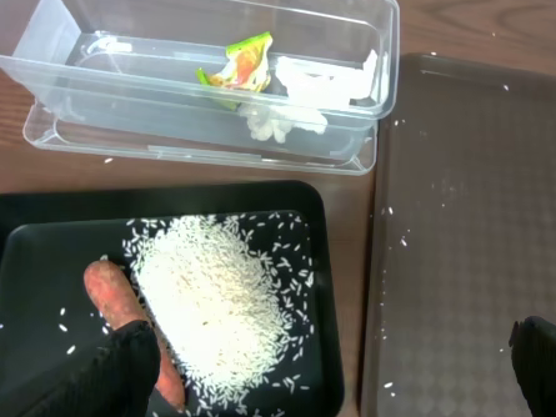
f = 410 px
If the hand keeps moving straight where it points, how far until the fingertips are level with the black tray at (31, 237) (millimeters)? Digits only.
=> 213
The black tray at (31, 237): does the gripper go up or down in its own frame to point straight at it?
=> down
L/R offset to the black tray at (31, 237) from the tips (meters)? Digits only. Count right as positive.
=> -0.249
